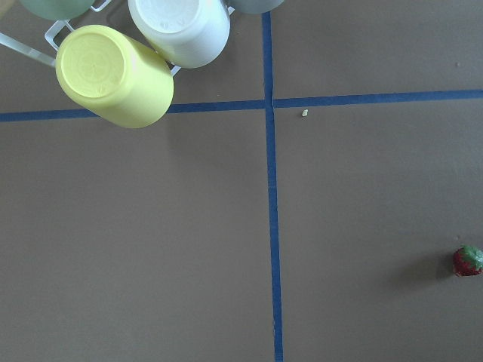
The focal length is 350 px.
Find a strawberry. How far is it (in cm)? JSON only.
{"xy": [469, 256], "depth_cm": 36.9}
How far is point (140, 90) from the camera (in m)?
0.255
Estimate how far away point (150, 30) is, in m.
0.240
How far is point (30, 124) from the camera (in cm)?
40.1
